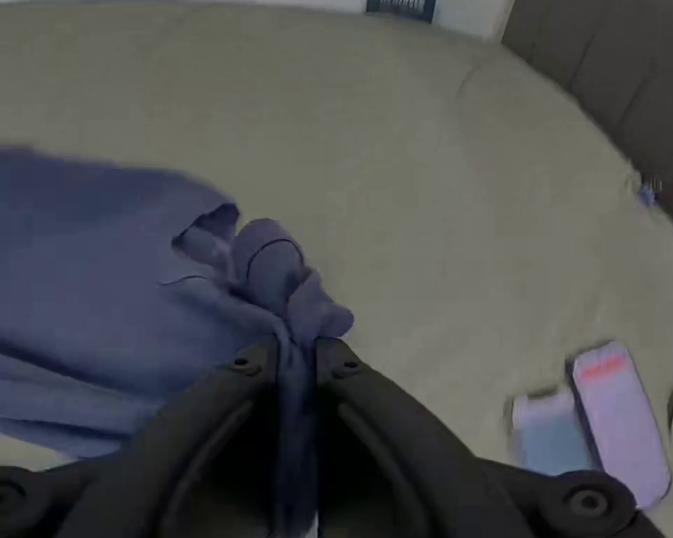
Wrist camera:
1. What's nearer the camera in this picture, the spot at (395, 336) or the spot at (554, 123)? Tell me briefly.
The spot at (395, 336) is in front.
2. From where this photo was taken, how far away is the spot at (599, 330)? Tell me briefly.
Roughly 13.0 in.
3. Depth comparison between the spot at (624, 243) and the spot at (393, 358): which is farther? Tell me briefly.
the spot at (624, 243)
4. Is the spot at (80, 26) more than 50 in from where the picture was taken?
no
